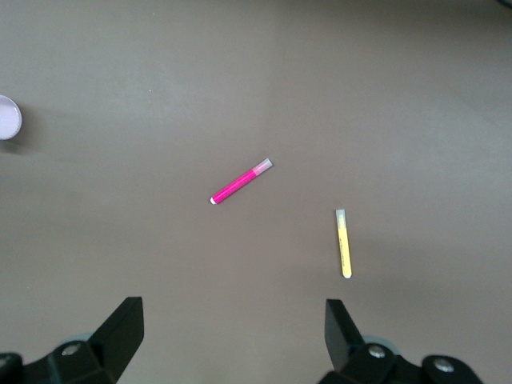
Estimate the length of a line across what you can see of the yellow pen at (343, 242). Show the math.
Physical size ~ 13.3 cm
Edges: (340, 209), (347, 278)
Size in the image = sqrt((347 - 340)**2 + (278 - 209)**2) = 69 px
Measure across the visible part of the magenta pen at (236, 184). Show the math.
Physical size ~ 13.5 cm
Edges: (211, 202), (270, 161)
Size in the image = sqrt((270 - 211)**2 + (202 - 161)**2) = 72 px
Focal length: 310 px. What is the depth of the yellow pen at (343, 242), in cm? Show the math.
Distance from the camera = focal length * physical size / size in the image = 310 * 13.3 / 69 = 59.8 cm
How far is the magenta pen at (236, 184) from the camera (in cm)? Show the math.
Distance from the camera = focal length * physical size / size in the image = 310 * 13.5 / 72 = 58.1 cm
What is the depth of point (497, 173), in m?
0.564
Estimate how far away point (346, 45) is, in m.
0.545
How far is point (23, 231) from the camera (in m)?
0.615
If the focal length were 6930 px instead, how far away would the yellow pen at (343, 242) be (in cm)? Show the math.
Distance from the camera = focal length * physical size / size in the image = 6930 * 13.3 / 69 = 1335.8 cm
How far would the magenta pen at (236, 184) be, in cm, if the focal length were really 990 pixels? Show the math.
Distance from the camera = focal length * physical size / size in the image = 990 * 13.5 / 72 = 185.6 cm
